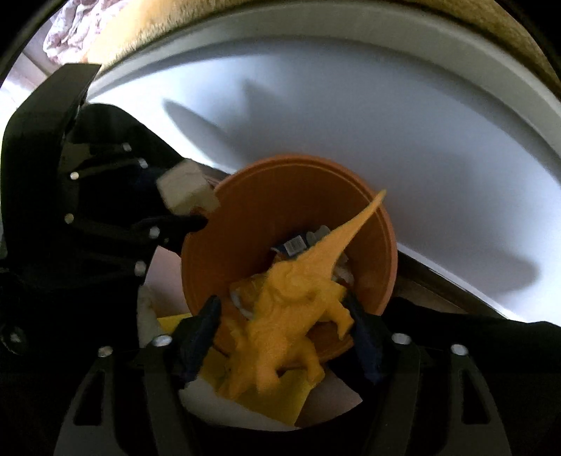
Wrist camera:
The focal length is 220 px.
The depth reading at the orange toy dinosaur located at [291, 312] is 98mm.
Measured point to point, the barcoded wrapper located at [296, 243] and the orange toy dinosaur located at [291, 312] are 310mm apart.
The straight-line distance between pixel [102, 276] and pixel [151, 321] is 173mm.
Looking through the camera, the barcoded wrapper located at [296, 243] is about 406mm away.
